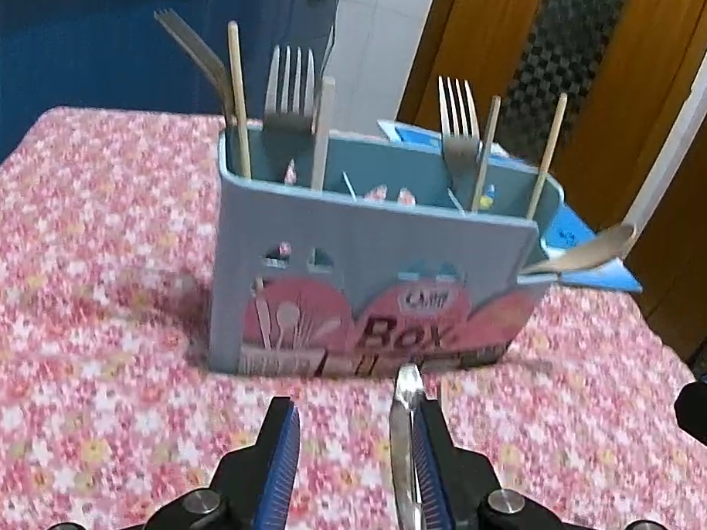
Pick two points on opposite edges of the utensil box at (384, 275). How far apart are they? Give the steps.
Actual span ≈ 12.5 cm
Edges: (380, 374), (391, 144)
Span in pixels = √((391 - 380)² + (374 - 144)²) = 230 px
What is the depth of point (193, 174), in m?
0.38
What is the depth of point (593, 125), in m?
1.33
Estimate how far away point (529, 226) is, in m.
0.21
